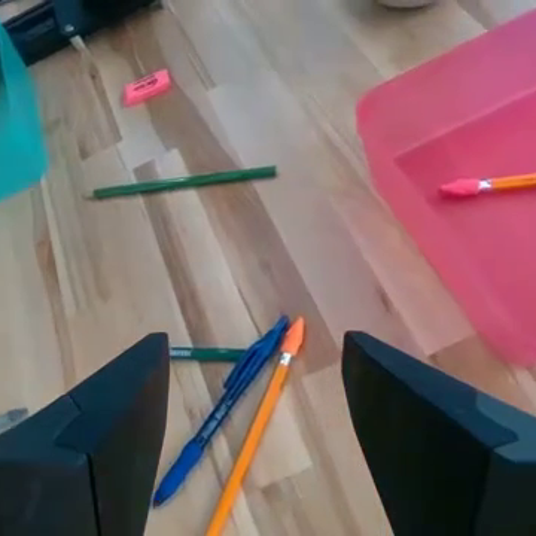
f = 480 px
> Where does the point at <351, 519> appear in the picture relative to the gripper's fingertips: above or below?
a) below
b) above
a) below
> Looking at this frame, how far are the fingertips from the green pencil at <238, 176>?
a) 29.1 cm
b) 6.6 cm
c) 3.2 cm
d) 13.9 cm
a) 29.1 cm
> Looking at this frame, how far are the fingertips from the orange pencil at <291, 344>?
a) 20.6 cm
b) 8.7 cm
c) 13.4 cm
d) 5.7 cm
a) 20.6 cm
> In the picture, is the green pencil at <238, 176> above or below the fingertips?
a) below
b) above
b) above
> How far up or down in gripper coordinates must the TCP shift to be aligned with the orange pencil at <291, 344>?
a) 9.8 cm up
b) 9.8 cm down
b) 9.8 cm down
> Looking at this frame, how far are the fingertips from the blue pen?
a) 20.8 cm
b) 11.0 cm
a) 20.8 cm
